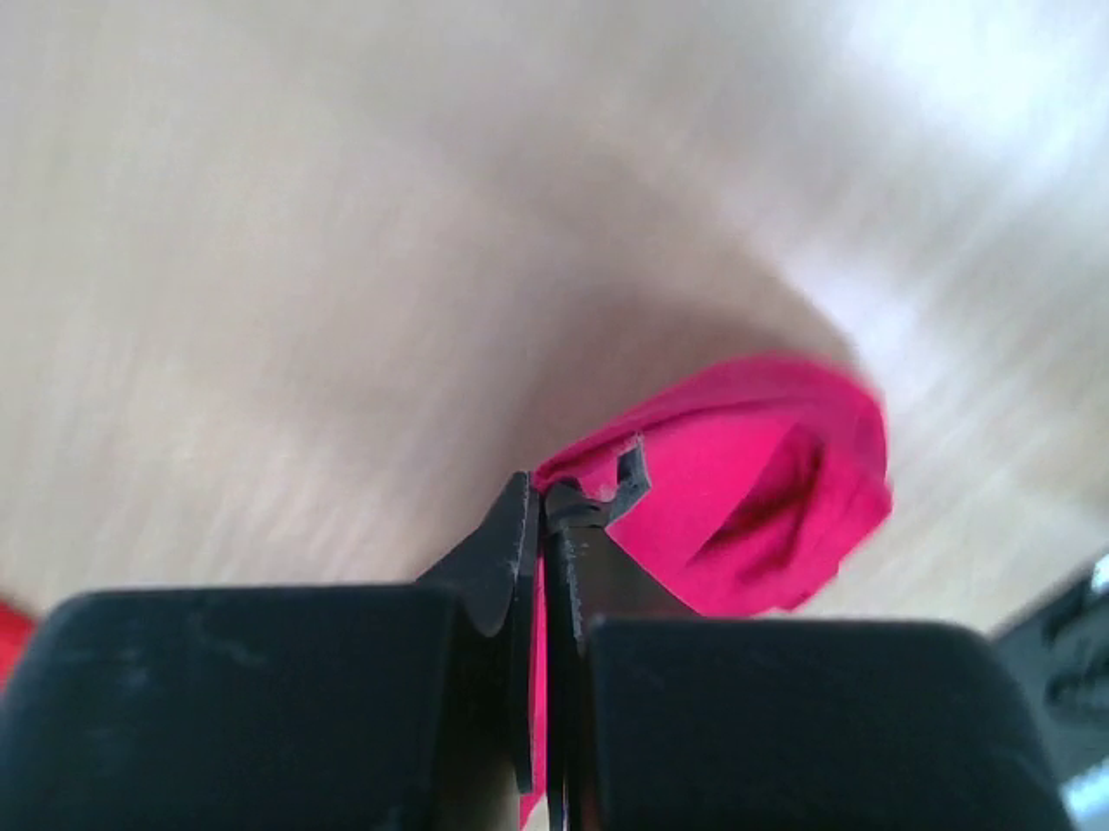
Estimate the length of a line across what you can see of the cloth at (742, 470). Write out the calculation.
True span ≈ 13.5 cm
Edge pixels: (652, 400), (847, 553)
Span in pixels = √((847 − 652)² + (553 − 400)²) = 248 px
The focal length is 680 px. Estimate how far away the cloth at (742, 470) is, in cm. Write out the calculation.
Distance = focal length × true span ÷ span in pixels = 680 × 13.5 ÷ 248 = 37.0 cm
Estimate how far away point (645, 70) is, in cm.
29.5
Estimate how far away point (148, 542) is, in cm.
48.3
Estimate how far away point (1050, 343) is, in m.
0.31
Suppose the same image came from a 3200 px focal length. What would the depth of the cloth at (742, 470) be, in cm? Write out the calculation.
Distance = focal length × true span ÷ span in pixels = 3200 × 13.5 ÷ 248 = 174.2 cm
